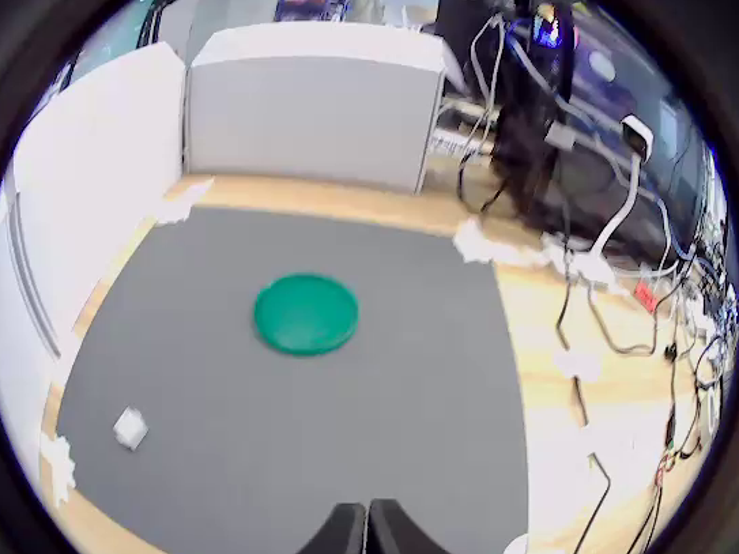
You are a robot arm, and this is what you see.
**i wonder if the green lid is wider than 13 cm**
no

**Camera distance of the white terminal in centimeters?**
about 19.7 cm

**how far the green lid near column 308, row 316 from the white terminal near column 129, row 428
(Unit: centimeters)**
about 18.1 cm

